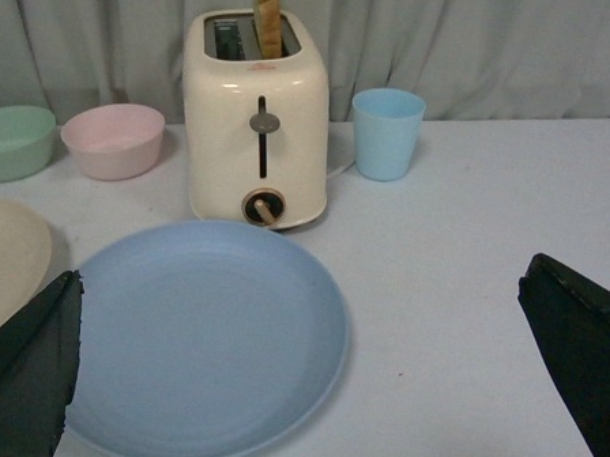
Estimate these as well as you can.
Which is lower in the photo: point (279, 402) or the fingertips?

point (279, 402)

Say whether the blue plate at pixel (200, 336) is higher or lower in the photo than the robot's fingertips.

lower

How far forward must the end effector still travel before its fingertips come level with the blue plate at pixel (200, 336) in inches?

8.4

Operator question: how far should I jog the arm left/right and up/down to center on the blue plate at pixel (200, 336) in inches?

1.4 to the left, then 10.2 down

